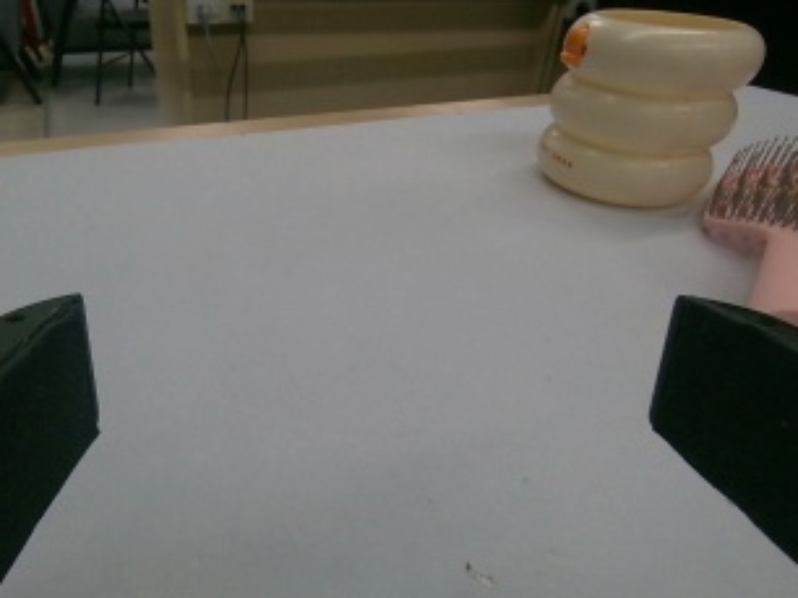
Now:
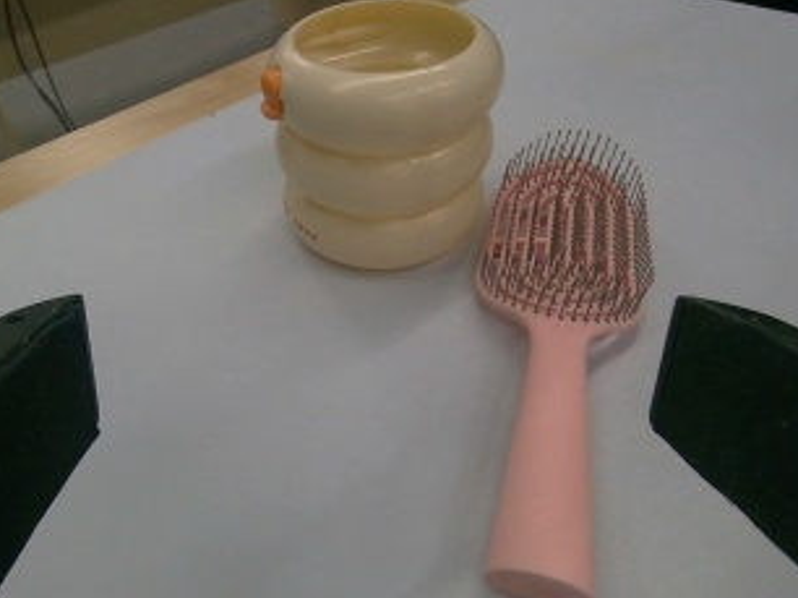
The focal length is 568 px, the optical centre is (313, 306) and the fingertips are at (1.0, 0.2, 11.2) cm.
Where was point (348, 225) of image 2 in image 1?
[601, 157]
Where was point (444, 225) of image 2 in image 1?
[680, 177]
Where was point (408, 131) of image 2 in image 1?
[682, 74]
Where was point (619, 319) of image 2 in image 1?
out of view
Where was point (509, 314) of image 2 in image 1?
[743, 231]
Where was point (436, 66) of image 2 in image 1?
[713, 32]
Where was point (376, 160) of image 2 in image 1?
[646, 99]
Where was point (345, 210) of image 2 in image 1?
[604, 141]
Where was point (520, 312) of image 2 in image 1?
[755, 225]
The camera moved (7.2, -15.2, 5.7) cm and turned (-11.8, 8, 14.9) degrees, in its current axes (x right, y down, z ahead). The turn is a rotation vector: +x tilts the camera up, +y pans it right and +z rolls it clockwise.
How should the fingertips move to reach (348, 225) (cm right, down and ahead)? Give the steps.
In image 1: (601, 157)
Lens distortion: small
With the camera's turn undone = (601, 157) rotated by (11.8, -8, -14.9) degrees = (465, -27)
Disparity in y = -27 - 225 = -252 px
Pixels from centre = -27 - 306 = -333 px
Depth = (focal length × move down - pixels from centre × move ahead) / disparity = (568 × (-15.2) - (-333) × 5.7) / (-252) = (-8633.6 - (-1898.1)) / (-252) = -6735.5 / (-252) = 26.7 cm
Right of the camera = (x - centre x) × depth / focal length = (348 - 313) × 26.7 / 568 = 1.6 cm
Down from the camera = (y - centre y) × depth / focal length = (225 - 306) × 26.7 / 568 = -3.8 cm
From the fingertips = (right, down, depth) - fingertips = (1.6, -3.8, 26.7) - (1.0, 0.2, 11.2) = (0.6, -4.0, 15.5) cm
Is that point where the fingertips would close? no
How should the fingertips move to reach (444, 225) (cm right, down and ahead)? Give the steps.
In image 1: (680, 177)
Lens distortion: small
With the camera's turn undone = (680, 177) rotated by (11.8, -8, -14.9) degrees = (543, -22)
Disparity in y = -22 - 225 = -247 px
Pixels from centre = -22 - 306 = -328 px
Depth = (focal length × move down - pixels from centre × move ahead) / disparity = (568 × (-15.2) - (-328) × 5.7) / (-247) = (-8633.6 - (-1869.6)) / (-247) = -6764 / (-247) = 27.4 cm
Right of the camera = (x - centre x) × depth / focal length = (444 - 313) × 27.4 / 568 = 6.3 cm
Down from the camera = (y - centre y) × depth / focal length = (225 - 306) × 27.4 / 568 = -3.9 cm
From the fingertips = (right, down, depth) - fingertips = (6.3, -3.9, 27.4) - (1.0, 0.2, 11.2) = (5.3, -4.1, 16.2) cm
Is that point where the fingertips would close? no
